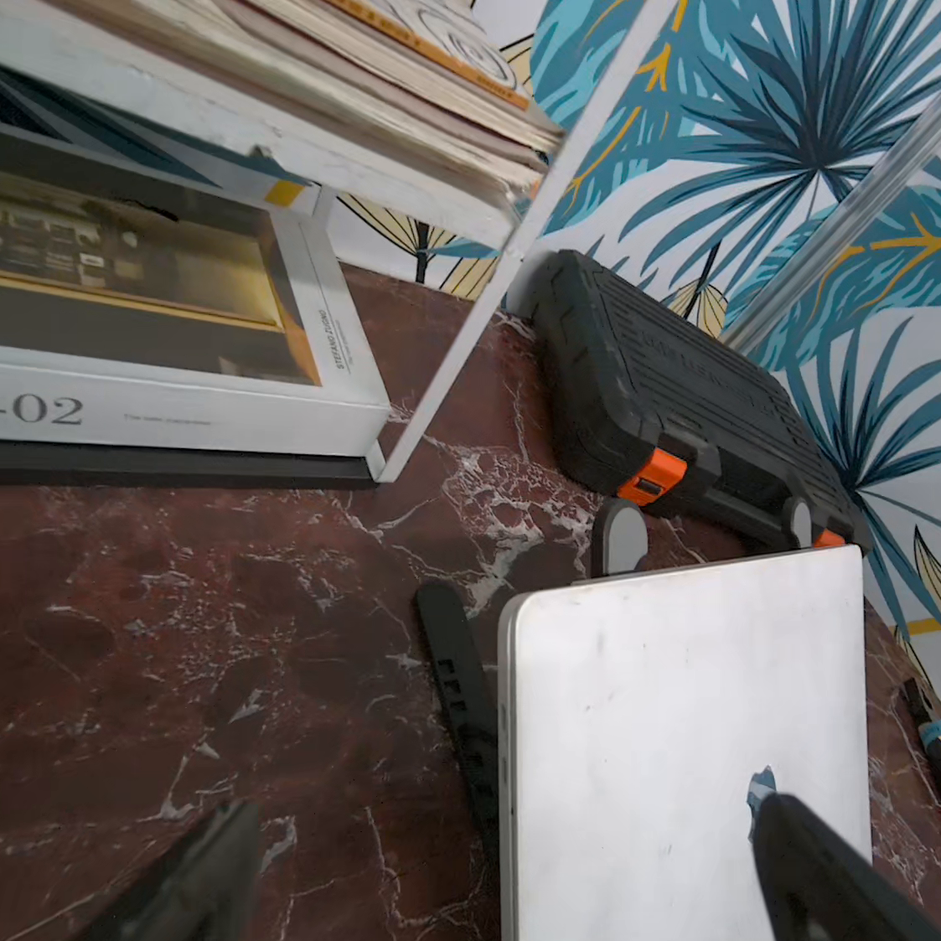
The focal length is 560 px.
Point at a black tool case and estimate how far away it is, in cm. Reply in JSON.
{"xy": [682, 431], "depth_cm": 46.6}
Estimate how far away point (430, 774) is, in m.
0.267
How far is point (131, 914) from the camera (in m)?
0.068
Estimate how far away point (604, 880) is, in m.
0.189
